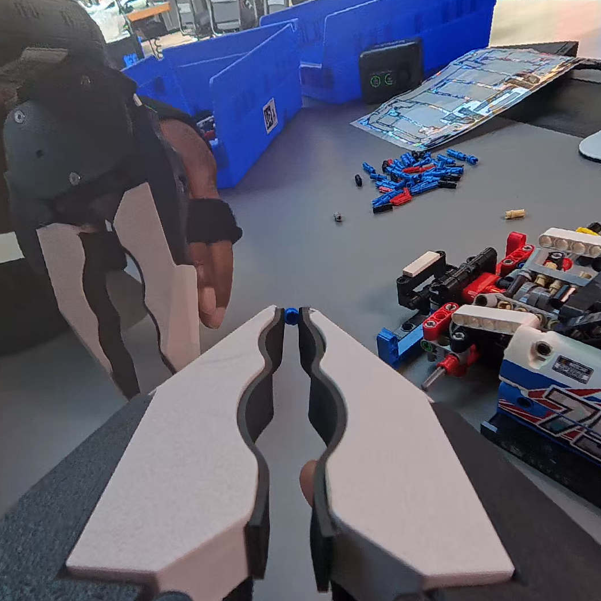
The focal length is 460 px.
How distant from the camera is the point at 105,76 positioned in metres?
0.22

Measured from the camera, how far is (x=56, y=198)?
0.768 feet

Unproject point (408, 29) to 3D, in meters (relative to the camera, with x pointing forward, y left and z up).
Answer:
(0.659, -0.143, 0.349)

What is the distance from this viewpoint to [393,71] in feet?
1.99

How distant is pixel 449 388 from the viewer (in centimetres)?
22.6

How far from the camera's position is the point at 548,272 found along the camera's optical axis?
22.6 centimetres

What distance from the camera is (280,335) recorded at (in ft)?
0.41

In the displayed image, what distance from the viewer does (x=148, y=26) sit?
2.80 m

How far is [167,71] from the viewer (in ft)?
2.34

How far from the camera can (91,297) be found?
23.7 centimetres
